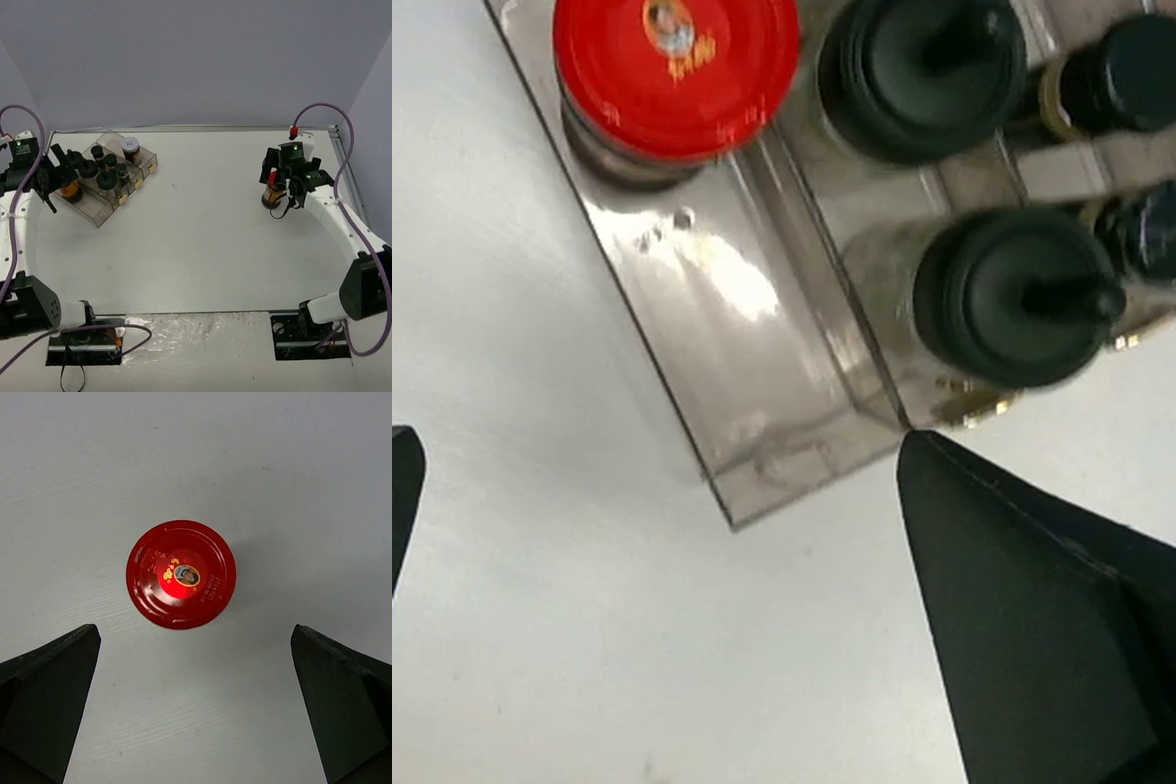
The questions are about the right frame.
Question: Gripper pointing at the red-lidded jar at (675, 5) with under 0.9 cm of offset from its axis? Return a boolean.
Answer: False

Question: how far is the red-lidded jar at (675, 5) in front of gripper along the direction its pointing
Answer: Approx. 12 cm

